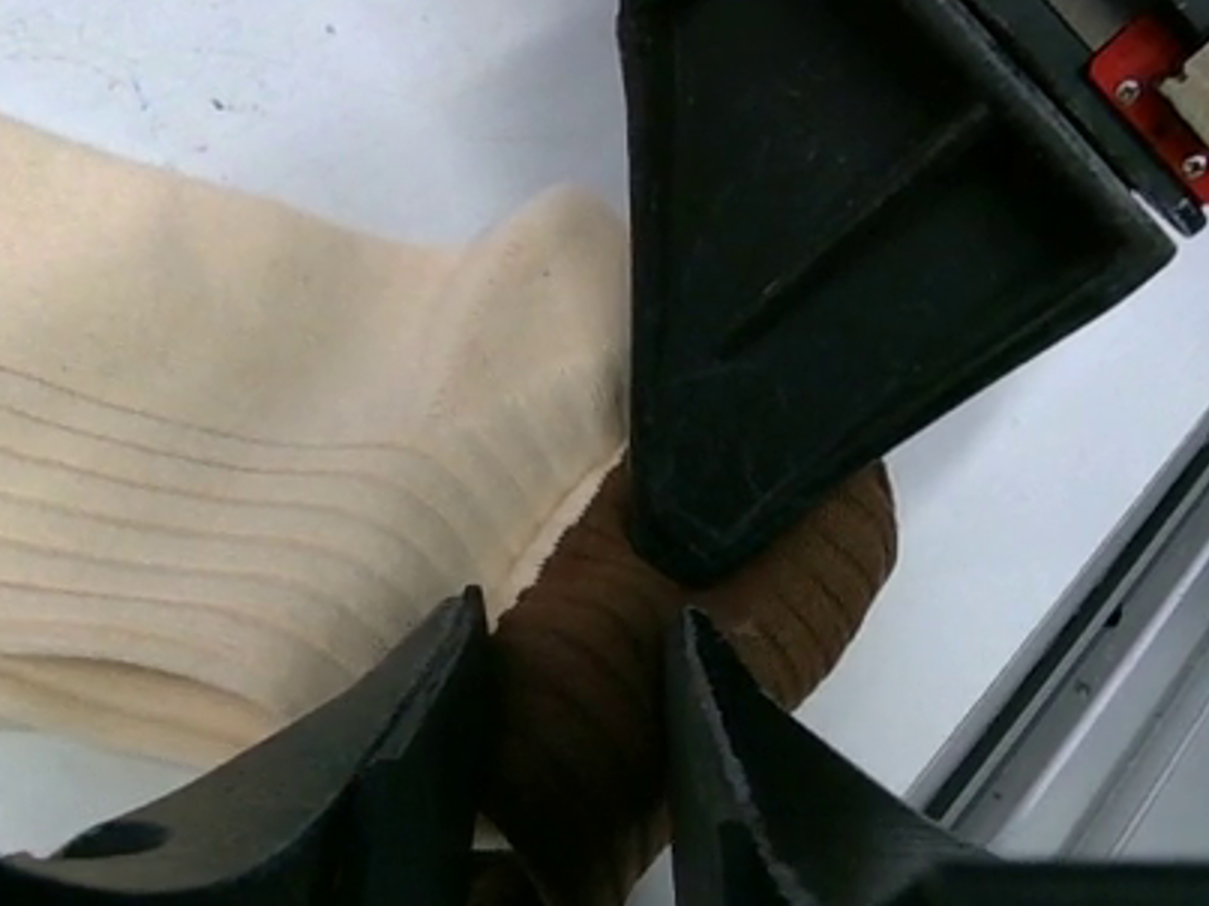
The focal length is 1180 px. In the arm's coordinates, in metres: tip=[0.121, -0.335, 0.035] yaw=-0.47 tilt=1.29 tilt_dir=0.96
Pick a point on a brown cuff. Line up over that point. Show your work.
Brown cuff: at (577, 784)
Where the gripper would land: (572, 632)
Error right in the picture ≈ 0.000 m
Error up in the picture ≈ -0.020 m
Picture right, in the arm's axes = (cos(yaw), sin(yaw)) = (cos(-0.47), sin(-0.47)) = (0.892, -0.453)
Picture up, in the arm's axes = (-sin(yaw), cos(yaw)) = (0.453, 0.892)
Move = error right · picture right + error up · picture up = 0.000 · (0.892, -0.453) + (-0.020) · (0.453, 0.892) = (-0.009, -0.018) m
Target = tip + move = (0.121, -0.335) + (-0.009, -0.018) = (0.112, -0.353) m
Distance to move = √((-0.009)² + (-0.018)²) = 0.02012 m
Already lined up (within 0.02 m)? 0.02012 ≥ 0.02, so no
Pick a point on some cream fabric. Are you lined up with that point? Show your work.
Cream fabric: at (58, 436)
Where the gripper would land: (572, 632)
Error right in the picture ≈ -0.065 m
Error up in the picture ≈ 0.026 m
Picture right, in the arm's axes = (cos(yaw), sin(yaw)) = (cos(-0.47), sin(-0.47)) = (0.892, -0.453)
Picture up, in the arm's axes = (-sin(yaw), cos(yaw)) = (0.453, 0.892)
Move = error right · picture right + error up · picture up = -0.065 · (0.892, -0.453) + 0.026 · (0.453, 0.892) = (-0.046, 0.053) m
Target = tip + move = (0.121, -0.335) + (-0.046, 0.053) = (0.075, -0.282) m
Distance to move = √((-0.046)² + 0.053²) = 0.070 m
Lined up (within 0.02 m)? 0.070 ≥ 0.02, so no
